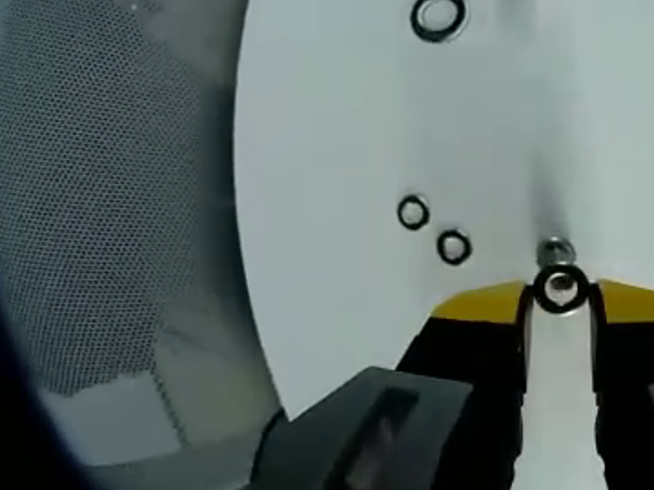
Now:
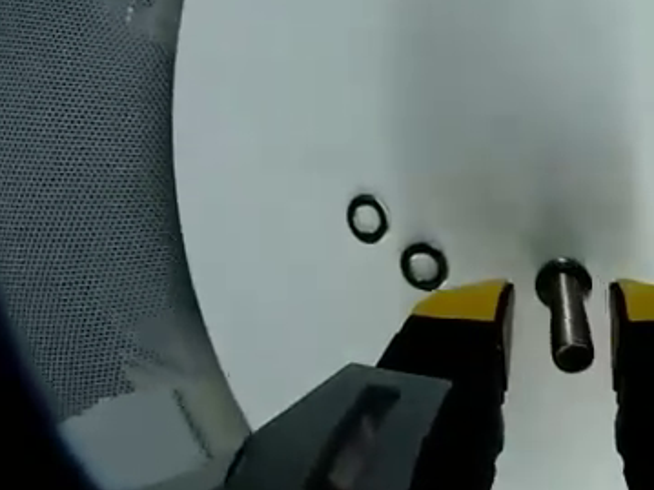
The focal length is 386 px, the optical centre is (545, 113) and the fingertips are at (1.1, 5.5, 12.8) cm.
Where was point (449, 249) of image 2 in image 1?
[473, 235]
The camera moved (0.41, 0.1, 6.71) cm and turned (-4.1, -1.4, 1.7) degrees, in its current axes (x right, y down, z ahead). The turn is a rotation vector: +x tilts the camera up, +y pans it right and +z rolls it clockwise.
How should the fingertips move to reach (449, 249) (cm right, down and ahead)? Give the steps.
Same point in image 1: (473, 235)
Lens distortion: small
Without the rotation = (473, 235) rotated by (4.1, 1.4, -1.7) degrees = (487, 207)
Parallax in y = 207 - 249 = -42 px
Pixels from centre = 207 - 113 = 94 px
Depth = (focal length * move down - pixels from centre * move ahead) / parallax = (386 * 0.1 - 94 * 6.71) / (-42) = (38.6 - 630.74) / (-42) = -592.14 / (-42) = 14.1 cm
Right of the camera ≈ -3.8 cm
Down from the camera ≈ 5.3 cm
From the fingertips = (right, down, depth) - fingertips = (-3.8, 5.3, 14.1) - (1.1, 5.5, 12.8) = (-4.9, -0.2, 1.3) cm
Between the fingers? maybe
